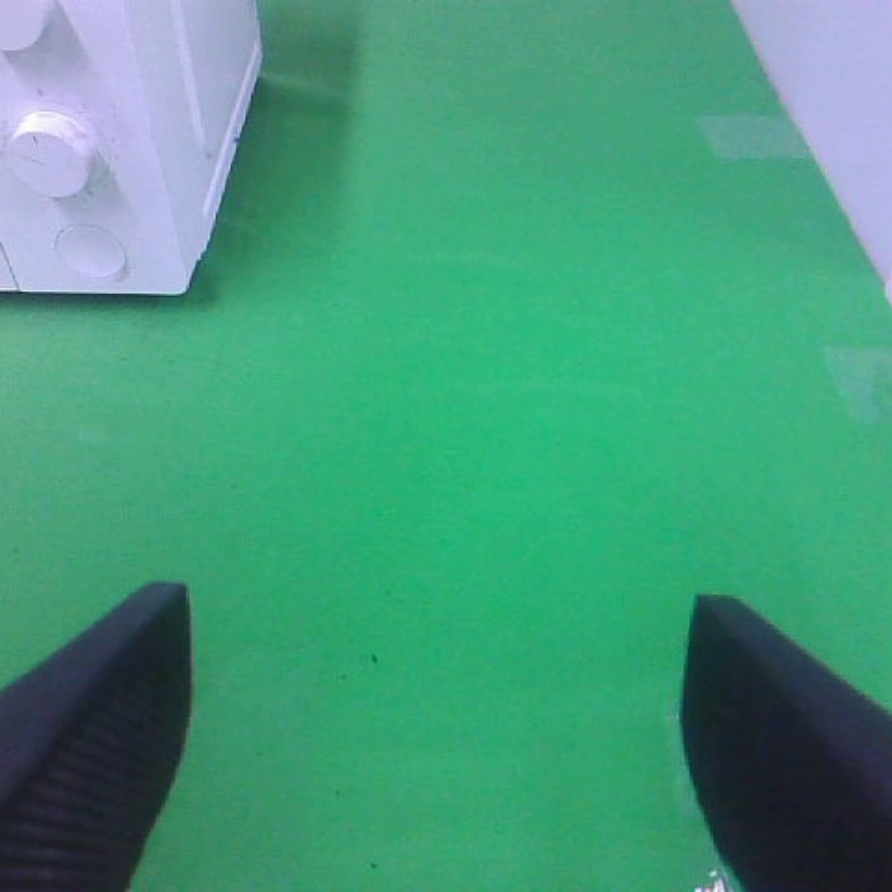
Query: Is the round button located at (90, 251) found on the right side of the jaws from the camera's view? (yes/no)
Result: no
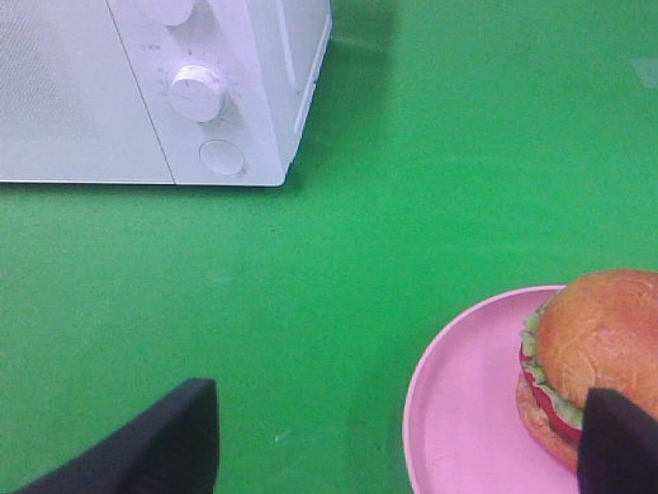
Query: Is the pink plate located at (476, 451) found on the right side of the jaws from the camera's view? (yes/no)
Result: yes
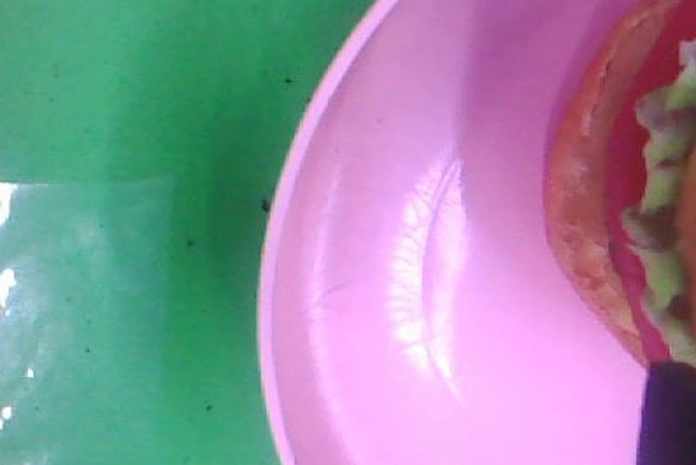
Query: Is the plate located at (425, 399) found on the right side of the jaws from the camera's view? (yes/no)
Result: yes
